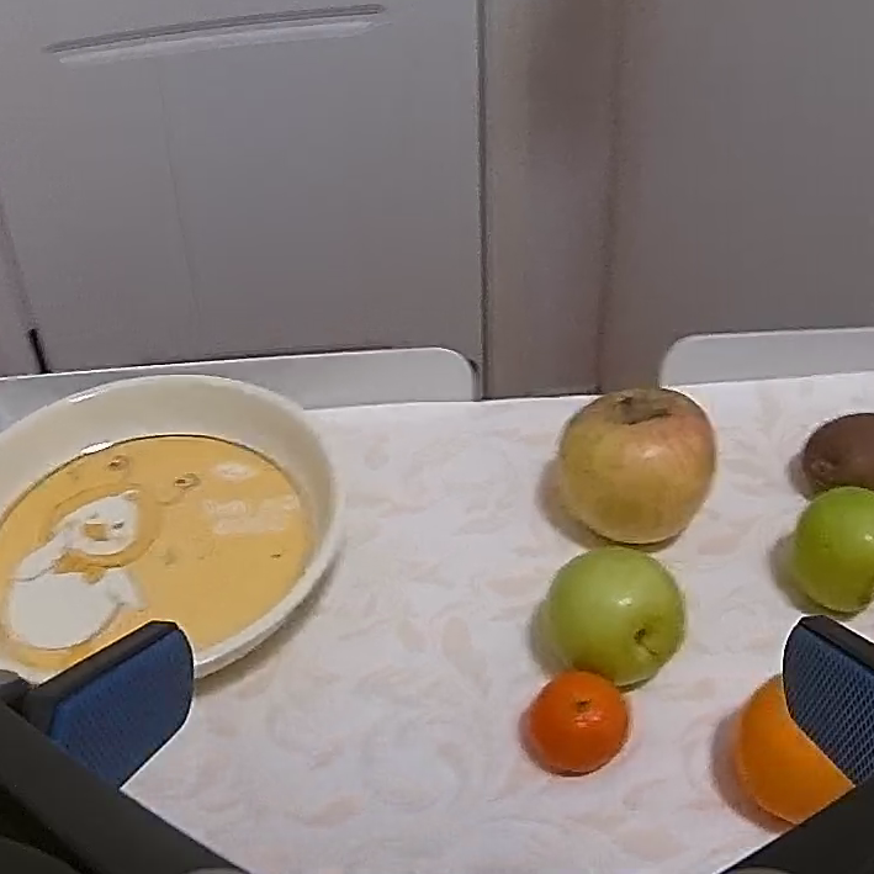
Were the photo reflected across its horizontal midline, where would the green apple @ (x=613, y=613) end up, right or left?
=> right
Where would you grab the green apple, its right or left side, to pull it in toward the middle of the image?
=> left
